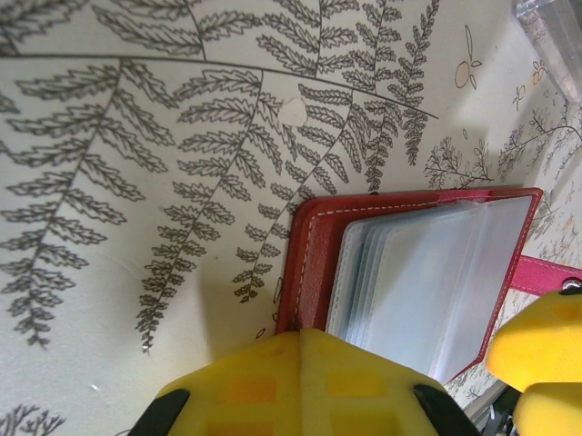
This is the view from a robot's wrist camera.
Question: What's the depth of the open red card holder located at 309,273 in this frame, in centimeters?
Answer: Estimated at 8.7 centimeters.

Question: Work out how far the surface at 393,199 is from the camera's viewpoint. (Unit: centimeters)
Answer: About 10.1 centimeters from the camera.

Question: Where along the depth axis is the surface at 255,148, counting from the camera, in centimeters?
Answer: 6.9 centimeters from the camera.

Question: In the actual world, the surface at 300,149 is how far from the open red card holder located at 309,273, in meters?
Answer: 0.030 meters or so.

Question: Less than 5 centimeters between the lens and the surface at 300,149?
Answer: no

